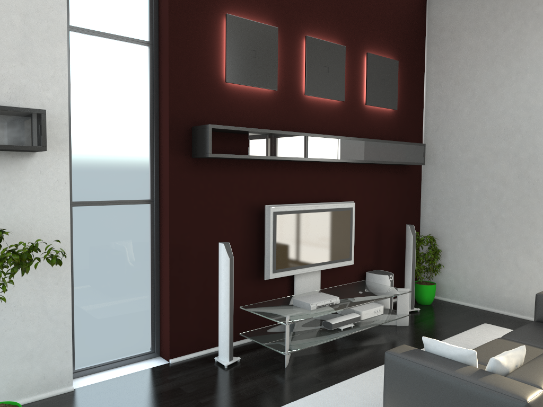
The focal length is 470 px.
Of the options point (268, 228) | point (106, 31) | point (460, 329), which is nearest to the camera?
point (106, 31)

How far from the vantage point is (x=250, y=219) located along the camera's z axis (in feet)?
16.7

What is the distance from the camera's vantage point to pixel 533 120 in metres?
5.92

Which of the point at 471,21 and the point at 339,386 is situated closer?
the point at 339,386

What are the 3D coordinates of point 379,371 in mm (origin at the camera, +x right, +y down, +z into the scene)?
(1008, 1560, 4372)

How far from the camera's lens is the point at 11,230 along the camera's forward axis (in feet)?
11.8

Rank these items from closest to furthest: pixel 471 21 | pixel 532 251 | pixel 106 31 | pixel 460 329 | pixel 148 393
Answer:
pixel 148 393 < pixel 106 31 < pixel 460 329 < pixel 532 251 < pixel 471 21

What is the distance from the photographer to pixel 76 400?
3.77 metres

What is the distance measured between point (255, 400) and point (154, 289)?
1513 mm

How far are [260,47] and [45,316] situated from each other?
3.30 meters

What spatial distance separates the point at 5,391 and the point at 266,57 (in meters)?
3.88

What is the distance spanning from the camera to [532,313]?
19.7 feet

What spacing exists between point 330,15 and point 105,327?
4.31 metres

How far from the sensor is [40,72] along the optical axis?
145 inches

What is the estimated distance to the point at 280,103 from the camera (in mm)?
5268

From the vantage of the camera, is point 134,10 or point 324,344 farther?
point 324,344

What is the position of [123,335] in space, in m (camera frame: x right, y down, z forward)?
(-1.40, 1.25, 4.45)

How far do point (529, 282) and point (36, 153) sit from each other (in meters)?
5.82

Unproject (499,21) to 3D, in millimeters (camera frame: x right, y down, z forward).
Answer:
(3006, -2397, 6207)

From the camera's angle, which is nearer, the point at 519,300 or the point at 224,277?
the point at 224,277

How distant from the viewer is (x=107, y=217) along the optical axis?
4.29 meters

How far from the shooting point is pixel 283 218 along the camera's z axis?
16.8 feet

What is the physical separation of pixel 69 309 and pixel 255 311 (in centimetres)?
177
